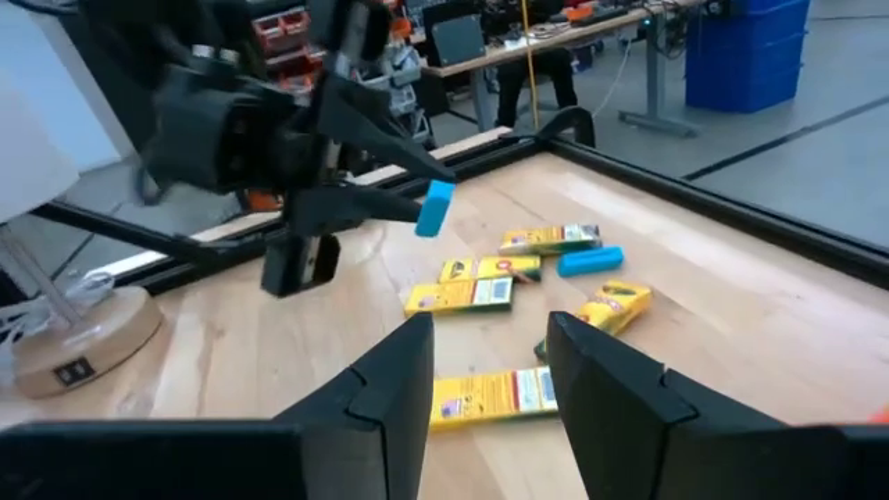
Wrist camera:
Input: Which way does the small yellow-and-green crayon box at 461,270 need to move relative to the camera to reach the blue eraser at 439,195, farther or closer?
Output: closer
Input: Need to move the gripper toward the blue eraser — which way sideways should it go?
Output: left
